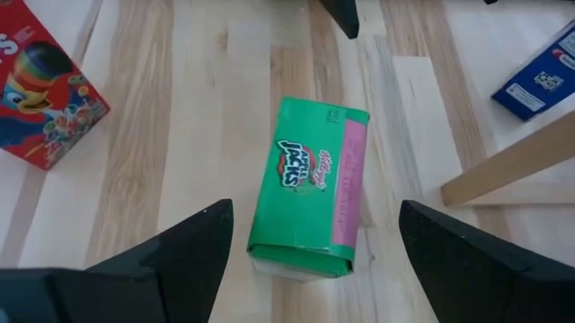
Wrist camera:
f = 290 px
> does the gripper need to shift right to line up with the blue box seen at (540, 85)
yes
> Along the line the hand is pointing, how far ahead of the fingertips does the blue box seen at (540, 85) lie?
I'd say 192mm.
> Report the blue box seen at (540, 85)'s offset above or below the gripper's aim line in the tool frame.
The gripper should go 28mm up.
